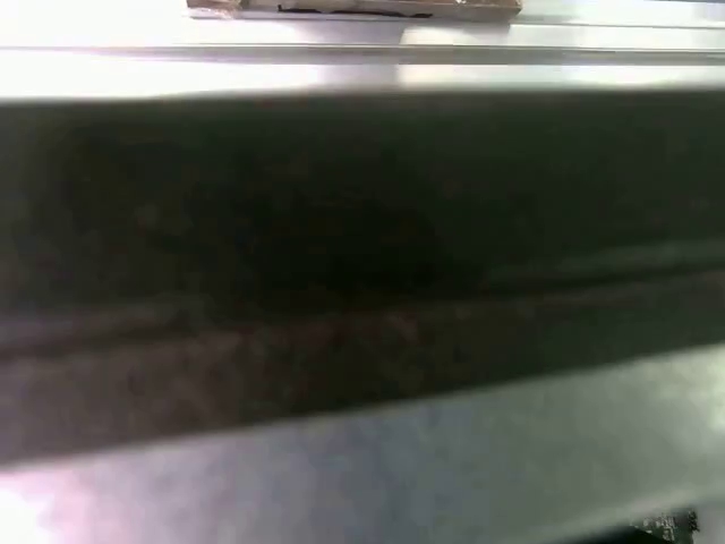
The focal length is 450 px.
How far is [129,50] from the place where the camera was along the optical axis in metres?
0.19

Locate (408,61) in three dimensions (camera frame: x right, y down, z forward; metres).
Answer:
(0.023, -0.104, 0.216)

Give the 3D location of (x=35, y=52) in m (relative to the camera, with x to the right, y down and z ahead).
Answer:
(-0.131, -0.091, 0.180)

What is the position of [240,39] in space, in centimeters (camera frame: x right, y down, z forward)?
(-5.3, -10.5, 19.7)

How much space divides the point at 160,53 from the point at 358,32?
0.09 meters

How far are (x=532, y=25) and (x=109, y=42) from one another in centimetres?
20.2

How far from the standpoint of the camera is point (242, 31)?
0.651ft

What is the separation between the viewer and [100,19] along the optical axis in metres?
0.19

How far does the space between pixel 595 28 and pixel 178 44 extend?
0.21 meters

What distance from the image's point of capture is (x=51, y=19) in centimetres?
18.2

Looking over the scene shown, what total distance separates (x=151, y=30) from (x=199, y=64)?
0.02 metres

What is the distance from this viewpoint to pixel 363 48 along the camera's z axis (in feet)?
0.69

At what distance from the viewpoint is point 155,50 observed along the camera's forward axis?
0.626 ft

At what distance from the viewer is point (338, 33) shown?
20.8cm

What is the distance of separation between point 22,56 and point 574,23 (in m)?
0.26

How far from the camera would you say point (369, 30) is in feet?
0.69

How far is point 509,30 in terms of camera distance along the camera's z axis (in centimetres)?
22.7
